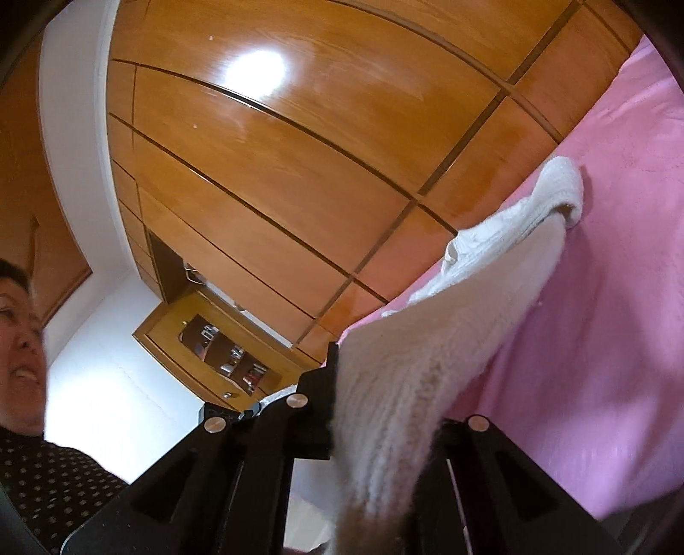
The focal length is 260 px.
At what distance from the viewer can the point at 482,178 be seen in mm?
539

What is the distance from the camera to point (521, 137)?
0.425 metres

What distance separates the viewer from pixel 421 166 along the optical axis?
588 mm

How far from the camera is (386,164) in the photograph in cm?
62.3

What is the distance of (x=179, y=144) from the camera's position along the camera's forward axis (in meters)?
0.834

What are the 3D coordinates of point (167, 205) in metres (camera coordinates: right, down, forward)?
(-0.900, -0.413, 1.118)

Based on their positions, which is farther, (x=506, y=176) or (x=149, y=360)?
(x=149, y=360)

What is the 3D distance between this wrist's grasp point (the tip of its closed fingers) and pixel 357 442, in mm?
58

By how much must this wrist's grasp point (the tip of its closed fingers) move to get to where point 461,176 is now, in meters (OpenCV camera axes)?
(0.299, -0.304, 0.430)

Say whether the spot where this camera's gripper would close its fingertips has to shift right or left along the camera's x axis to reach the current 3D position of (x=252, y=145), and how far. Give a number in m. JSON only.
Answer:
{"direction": "left", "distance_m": 0.283}

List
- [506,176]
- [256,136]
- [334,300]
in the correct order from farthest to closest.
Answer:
[334,300] > [256,136] > [506,176]

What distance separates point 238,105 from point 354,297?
79.9 centimetres

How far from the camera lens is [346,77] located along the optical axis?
0.497m

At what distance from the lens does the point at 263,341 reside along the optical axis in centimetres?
279.3

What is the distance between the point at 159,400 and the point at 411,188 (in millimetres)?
3332

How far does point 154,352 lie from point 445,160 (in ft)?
10.407

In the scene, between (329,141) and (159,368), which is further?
(159,368)

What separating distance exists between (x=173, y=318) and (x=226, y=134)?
2.548 m

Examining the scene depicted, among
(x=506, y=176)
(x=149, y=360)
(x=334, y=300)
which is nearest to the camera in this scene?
(x=506, y=176)

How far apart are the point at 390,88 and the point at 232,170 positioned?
619 mm

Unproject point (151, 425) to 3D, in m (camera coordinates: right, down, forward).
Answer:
(-2.259, 1.699, 2.220)

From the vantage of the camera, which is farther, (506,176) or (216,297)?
(216,297)

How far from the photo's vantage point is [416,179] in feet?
2.024

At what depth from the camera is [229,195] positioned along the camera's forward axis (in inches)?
35.77

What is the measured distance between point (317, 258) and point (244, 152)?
460mm

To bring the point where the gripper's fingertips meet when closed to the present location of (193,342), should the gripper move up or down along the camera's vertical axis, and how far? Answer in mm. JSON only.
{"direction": "down", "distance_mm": 614}

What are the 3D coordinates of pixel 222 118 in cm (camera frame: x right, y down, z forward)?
(-39.8, -56.2, 69.6)
